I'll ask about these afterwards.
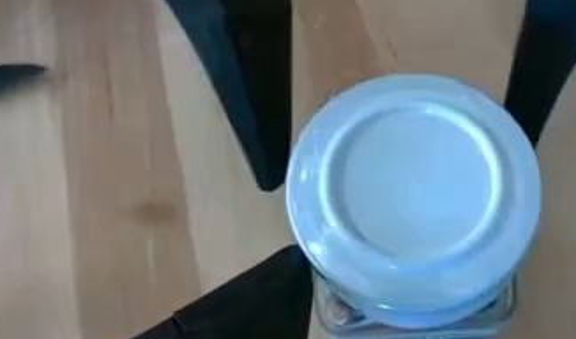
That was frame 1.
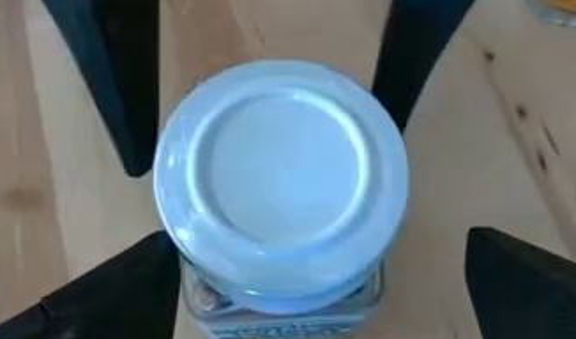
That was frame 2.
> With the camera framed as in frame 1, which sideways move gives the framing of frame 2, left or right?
right
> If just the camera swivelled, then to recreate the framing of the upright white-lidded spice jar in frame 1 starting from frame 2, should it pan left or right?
left
